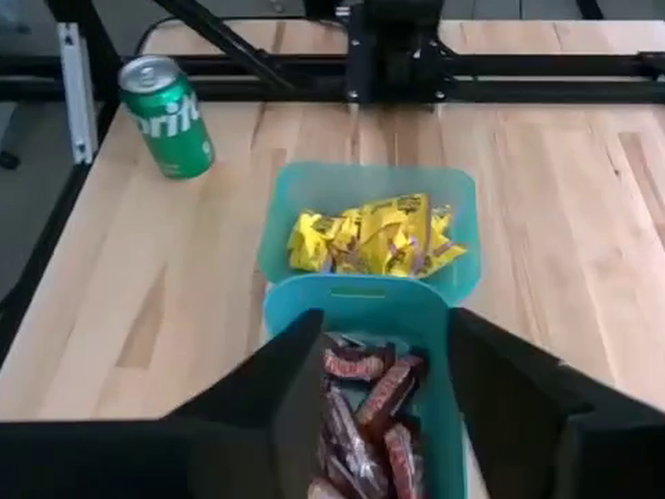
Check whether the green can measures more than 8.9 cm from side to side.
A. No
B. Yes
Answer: A. No
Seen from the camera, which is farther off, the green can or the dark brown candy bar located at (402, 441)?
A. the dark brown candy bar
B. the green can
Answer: B. the green can
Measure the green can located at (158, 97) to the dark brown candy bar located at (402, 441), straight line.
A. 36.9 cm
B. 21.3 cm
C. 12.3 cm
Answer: A. 36.9 cm
